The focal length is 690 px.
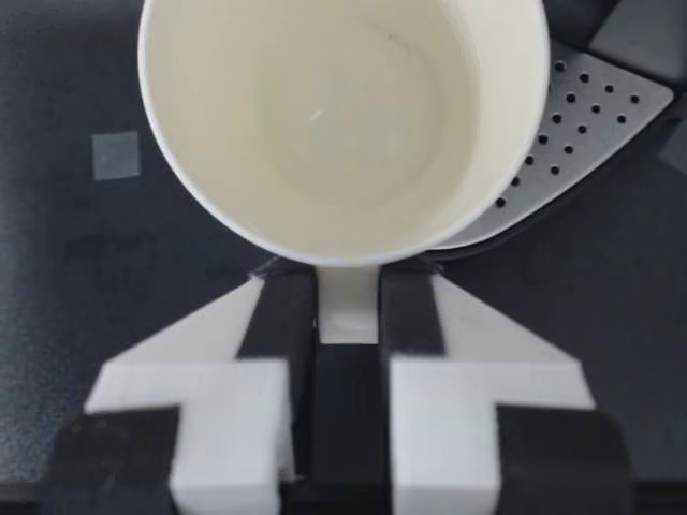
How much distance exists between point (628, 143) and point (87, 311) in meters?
0.211

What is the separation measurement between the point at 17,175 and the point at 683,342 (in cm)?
27.0

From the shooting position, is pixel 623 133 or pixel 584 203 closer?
pixel 623 133

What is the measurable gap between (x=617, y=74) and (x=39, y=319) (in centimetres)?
23.5

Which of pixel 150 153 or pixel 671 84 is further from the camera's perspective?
pixel 150 153

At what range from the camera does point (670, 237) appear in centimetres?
26.5

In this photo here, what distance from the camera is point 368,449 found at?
0.846 feet

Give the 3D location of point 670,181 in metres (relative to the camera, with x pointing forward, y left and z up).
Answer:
(0.268, -0.129, 0.033)

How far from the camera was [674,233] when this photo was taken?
0.266 m

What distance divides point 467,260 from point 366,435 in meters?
0.078

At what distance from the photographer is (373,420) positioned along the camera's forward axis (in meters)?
0.259

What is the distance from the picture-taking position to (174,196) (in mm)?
274

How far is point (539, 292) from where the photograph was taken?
0.871 feet

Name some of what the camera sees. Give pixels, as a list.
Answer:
- handle (348, 305)

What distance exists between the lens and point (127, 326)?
26.9 cm

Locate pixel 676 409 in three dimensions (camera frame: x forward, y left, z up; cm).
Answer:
(25.9, -12.8, -5.4)

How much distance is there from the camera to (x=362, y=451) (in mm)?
258
